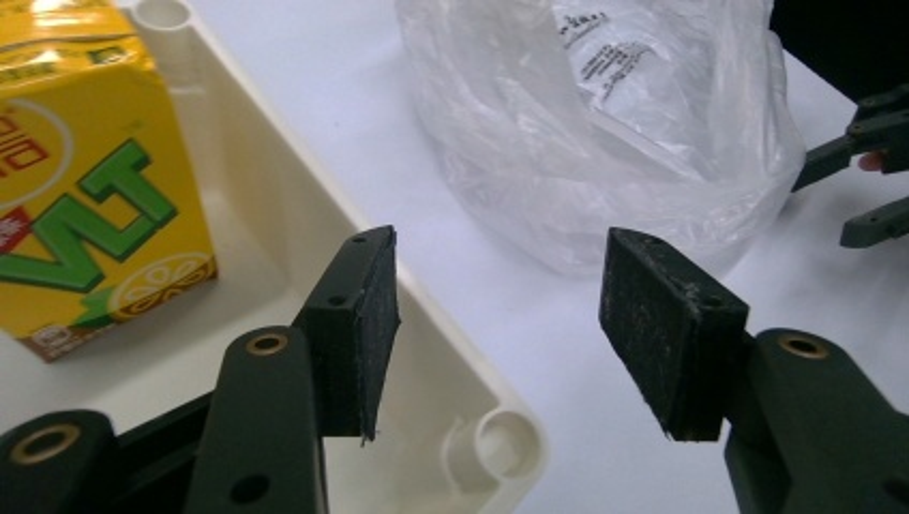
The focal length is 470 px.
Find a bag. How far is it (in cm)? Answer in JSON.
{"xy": [603, 112], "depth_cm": 32.5}
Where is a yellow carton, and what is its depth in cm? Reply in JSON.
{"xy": [106, 245], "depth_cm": 13.8}
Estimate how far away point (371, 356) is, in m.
0.08
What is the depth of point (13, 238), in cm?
11.8
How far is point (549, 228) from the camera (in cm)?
23.5
